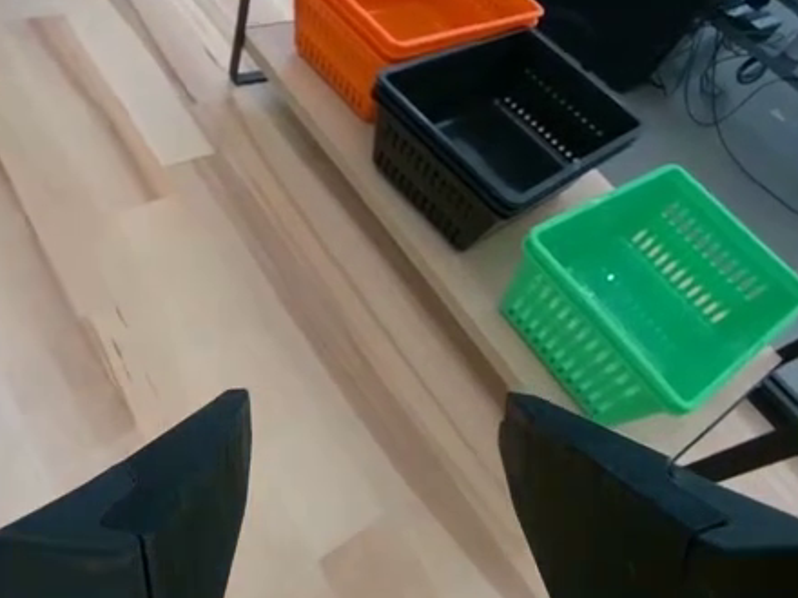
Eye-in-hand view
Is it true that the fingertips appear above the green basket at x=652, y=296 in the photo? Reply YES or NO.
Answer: NO
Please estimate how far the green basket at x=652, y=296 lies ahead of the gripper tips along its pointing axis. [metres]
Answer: 0.278 m
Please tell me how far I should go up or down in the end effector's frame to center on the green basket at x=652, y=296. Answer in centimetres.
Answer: down: 7.4 cm
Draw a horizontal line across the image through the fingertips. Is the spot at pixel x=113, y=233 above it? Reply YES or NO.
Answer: YES
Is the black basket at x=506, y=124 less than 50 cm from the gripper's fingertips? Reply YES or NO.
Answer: YES
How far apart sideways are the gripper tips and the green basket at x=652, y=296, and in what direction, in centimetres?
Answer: right: 20.6 cm
